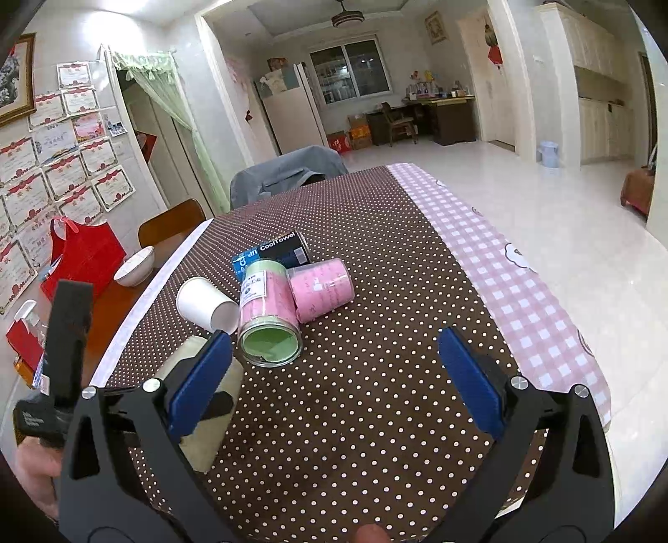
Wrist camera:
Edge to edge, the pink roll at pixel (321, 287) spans 6.7 centimeters.
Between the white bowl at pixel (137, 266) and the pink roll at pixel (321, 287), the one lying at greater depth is the white bowl.
